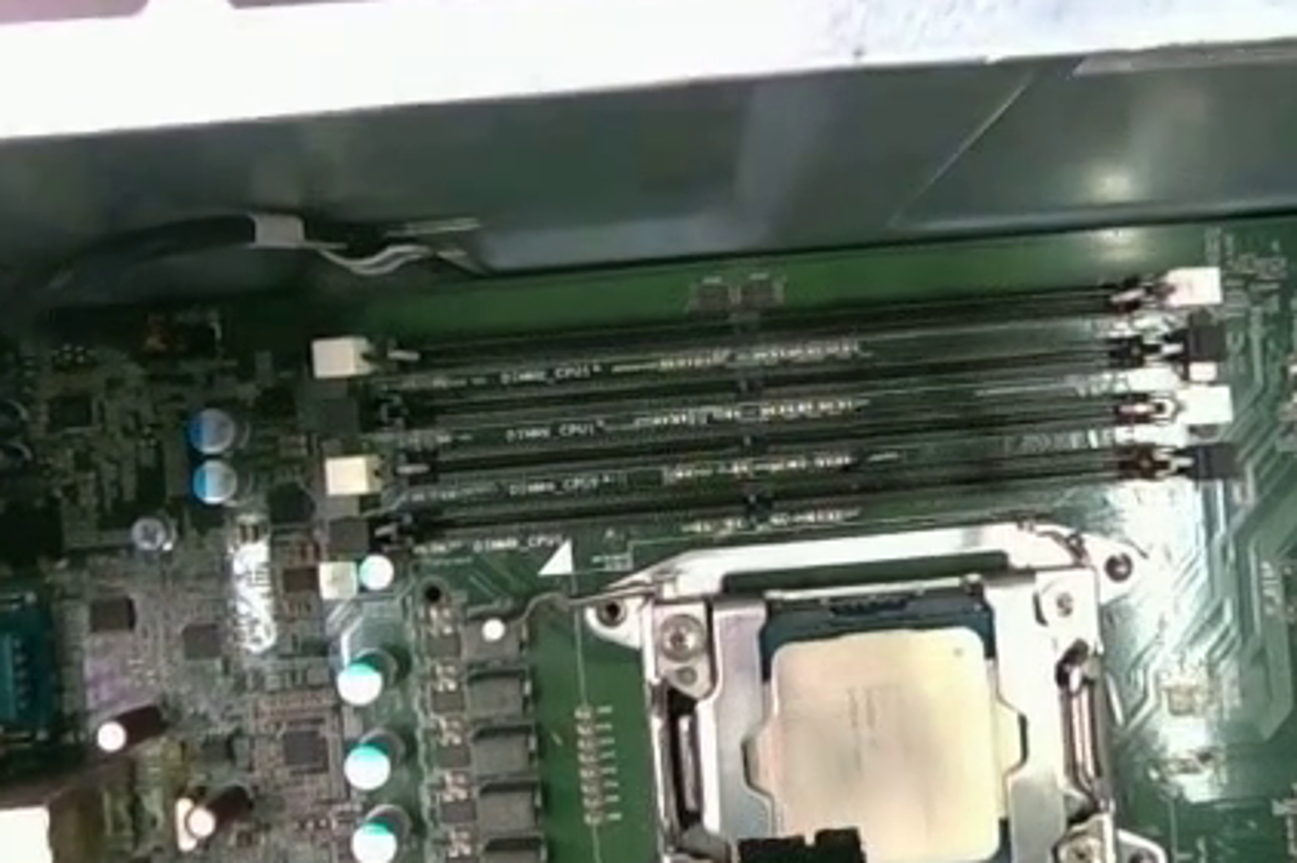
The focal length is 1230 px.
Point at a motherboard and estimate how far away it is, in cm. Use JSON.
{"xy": [1144, 575], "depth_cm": 22.7}
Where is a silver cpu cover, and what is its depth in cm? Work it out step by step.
Pixel: (898, 689)
Edges: (652, 759), (1105, 721)
Size in the image = sqrt((1105 - 652)^2 + (759 - 721)^2) = 455 px
Physical size: about 8.2 cm
Distance from the camera = focal length * physical size / size in the image = 1230 * 8.2 / 455 = 22.2 cm
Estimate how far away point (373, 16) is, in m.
0.075
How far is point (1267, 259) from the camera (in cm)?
22.9
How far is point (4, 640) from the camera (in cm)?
21.4
